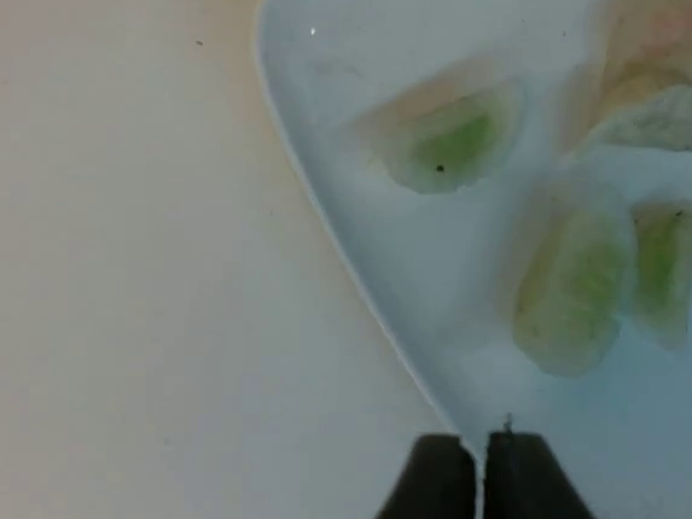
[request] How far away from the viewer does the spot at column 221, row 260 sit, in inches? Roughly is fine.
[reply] 13 in.
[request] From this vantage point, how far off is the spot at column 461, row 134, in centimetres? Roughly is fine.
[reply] 32 cm.
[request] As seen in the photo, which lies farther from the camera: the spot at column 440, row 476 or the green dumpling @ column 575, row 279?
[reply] The green dumpling @ column 575, row 279.
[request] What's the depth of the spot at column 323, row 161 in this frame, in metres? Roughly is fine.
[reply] 0.33 m.
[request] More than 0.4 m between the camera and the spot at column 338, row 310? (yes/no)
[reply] No.
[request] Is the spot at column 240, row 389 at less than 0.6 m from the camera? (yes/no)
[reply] Yes.
